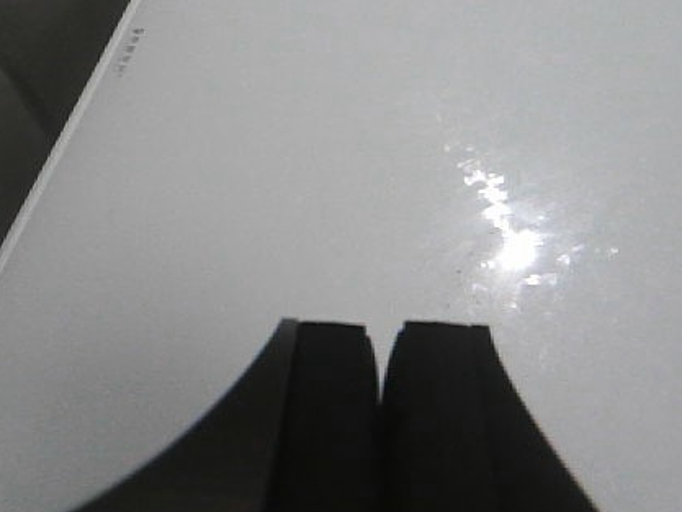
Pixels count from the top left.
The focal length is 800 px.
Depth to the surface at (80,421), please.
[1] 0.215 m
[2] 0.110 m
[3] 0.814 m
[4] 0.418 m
4
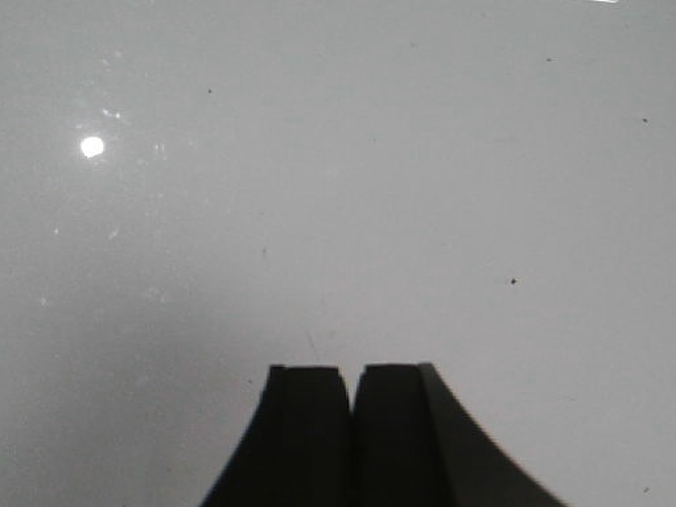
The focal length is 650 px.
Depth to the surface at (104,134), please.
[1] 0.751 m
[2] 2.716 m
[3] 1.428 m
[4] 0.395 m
4
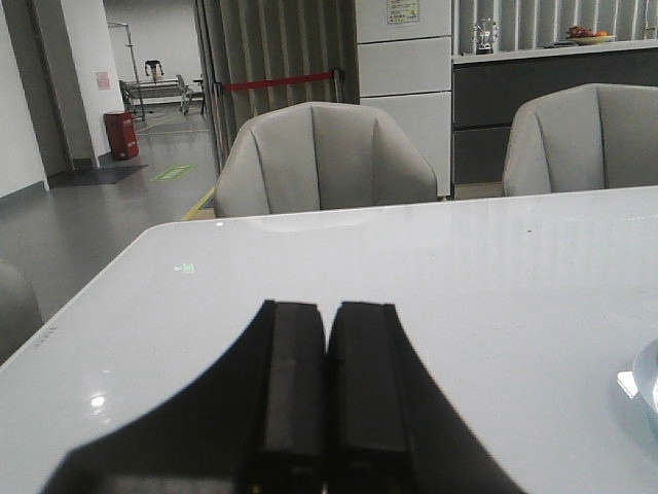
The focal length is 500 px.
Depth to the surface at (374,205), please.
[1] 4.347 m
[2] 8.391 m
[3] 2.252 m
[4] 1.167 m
4
